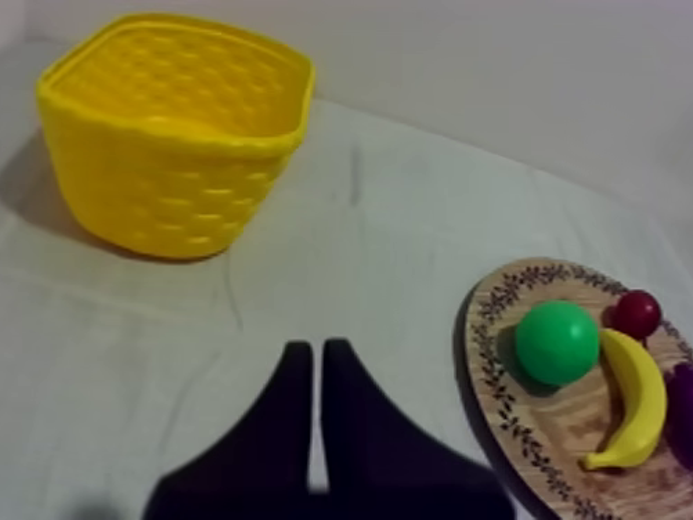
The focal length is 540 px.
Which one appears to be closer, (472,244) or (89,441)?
(89,441)

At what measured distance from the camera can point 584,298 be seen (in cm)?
51.2

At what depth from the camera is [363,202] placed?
527mm

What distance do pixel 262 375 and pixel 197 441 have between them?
2.66 inches

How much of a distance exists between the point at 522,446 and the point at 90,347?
297 mm

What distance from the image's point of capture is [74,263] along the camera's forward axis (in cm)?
35.0

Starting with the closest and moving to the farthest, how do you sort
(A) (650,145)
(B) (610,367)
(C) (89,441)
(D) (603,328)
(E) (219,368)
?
(C) (89,441)
(E) (219,368)
(B) (610,367)
(D) (603,328)
(A) (650,145)

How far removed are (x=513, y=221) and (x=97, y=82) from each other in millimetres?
461

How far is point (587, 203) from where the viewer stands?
708 millimetres

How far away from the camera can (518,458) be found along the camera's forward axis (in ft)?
1.10

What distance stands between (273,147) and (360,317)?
0.15 m

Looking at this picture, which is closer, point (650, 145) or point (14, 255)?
point (14, 255)

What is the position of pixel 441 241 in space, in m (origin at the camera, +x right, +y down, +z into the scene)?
(0.094, -0.018, 0.520)

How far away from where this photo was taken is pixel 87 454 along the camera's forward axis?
253 mm

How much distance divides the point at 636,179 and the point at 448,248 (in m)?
0.44

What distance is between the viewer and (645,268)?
630 mm

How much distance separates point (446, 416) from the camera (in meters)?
0.36

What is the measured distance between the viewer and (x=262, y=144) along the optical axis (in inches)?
12.57

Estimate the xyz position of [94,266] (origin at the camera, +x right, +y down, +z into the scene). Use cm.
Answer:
(-18.0, 0.4, 35.5)

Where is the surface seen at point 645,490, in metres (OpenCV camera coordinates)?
(0.242, 0.182, 0.350)

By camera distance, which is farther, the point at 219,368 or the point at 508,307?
the point at 508,307

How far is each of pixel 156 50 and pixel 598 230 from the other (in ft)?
1.89

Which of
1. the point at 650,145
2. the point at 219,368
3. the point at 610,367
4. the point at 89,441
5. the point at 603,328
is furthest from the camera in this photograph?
the point at 650,145
